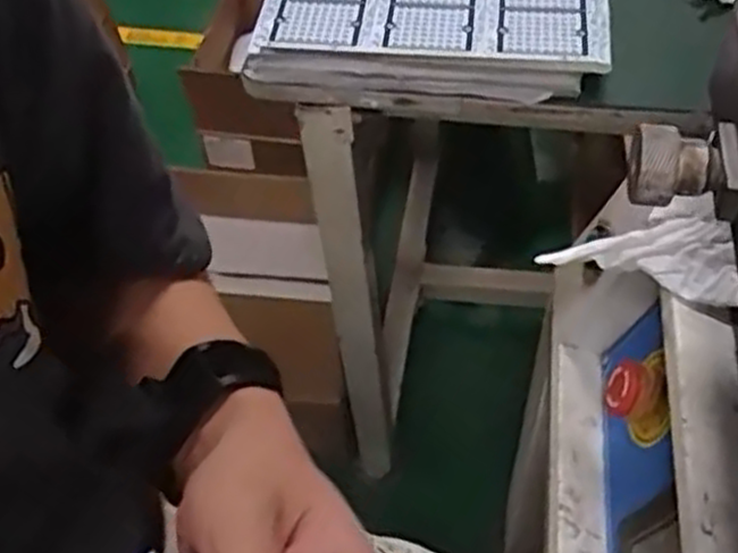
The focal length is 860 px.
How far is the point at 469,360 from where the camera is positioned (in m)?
1.407

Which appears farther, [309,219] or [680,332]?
[309,219]

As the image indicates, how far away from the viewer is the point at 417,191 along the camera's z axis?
132.8 centimetres

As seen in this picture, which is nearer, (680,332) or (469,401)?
(680,332)

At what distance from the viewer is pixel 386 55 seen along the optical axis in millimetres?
607

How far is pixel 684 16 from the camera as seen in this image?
0.670 m

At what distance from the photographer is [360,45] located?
1.991ft

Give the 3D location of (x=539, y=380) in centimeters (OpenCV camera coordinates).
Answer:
(22.0, 13.4, 109.2)

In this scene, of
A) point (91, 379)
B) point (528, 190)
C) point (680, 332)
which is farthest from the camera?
point (528, 190)

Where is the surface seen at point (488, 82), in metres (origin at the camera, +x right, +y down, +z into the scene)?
(0.086, -0.140, 0.608)

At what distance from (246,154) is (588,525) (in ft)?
3.127

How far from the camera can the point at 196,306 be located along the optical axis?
0.430 m

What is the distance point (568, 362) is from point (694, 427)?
19.3cm

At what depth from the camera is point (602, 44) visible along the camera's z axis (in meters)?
0.595

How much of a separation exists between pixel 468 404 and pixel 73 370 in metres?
1.085

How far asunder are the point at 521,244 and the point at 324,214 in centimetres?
83.9

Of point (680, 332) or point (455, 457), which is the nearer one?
point (680, 332)

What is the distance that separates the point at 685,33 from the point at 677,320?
29.9 centimetres

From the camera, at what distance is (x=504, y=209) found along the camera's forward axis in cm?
152.2

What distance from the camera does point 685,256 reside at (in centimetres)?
50.0

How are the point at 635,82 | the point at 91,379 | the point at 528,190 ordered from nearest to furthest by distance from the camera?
the point at 91,379 → the point at 635,82 → the point at 528,190

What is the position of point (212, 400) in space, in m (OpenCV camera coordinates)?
(-0.066, 0.053, 0.370)

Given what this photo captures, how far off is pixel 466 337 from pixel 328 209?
716mm
